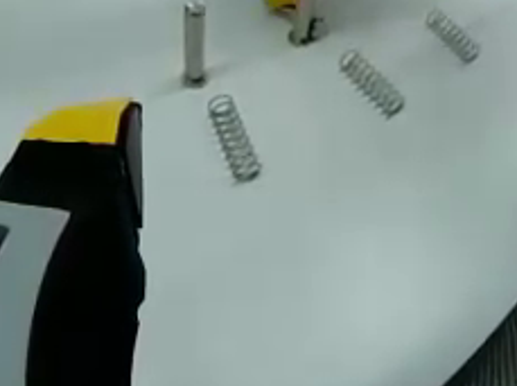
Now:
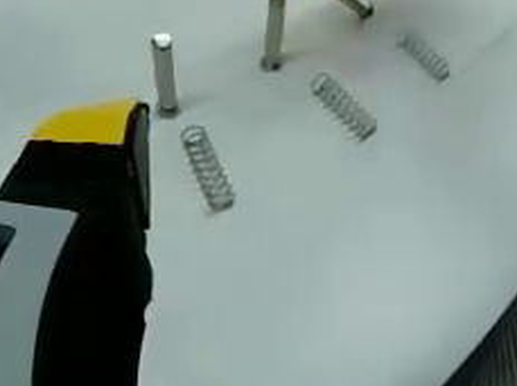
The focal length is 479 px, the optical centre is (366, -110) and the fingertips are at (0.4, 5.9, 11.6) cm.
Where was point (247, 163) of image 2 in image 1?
[272, 137]
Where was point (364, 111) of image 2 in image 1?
[392, 88]
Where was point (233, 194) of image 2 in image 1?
[259, 165]
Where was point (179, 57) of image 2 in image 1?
[207, 26]
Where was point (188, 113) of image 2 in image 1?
[217, 82]
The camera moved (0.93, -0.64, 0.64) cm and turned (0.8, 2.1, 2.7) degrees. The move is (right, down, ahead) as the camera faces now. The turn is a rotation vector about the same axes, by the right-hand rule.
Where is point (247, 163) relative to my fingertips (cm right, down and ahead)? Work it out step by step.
Match in image 1: (272, 137)
Lens distortion: too large to triangulate
Depth by eye ≈ 23.5 cm
Right of the camera ≈ -6.8 cm
Down from the camera ≈ 15.6 cm
Offset = (right, down, depth) − fingertips = (-6.8, 15.6, 23.5) − (0.4, 5.9, 11.6) = (-7.2, 9.7, 11.9) cm
Between the fingers? no
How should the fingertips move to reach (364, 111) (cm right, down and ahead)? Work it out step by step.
Match in image 1: (392, 88)
Lens distortion: too large to triangulate
Depth by eye ≈ 28.5 cm
Right of the camera ≈ -0.1 cm
Down from the camera ≈ 14.2 cm
Offset = (right, down, depth) − fingertips = (-0.1, 14.2, 28.5) − (0.4, 5.9, 11.6) = (-0.5, 8.3, 16.9) cm
Between the fingers? no
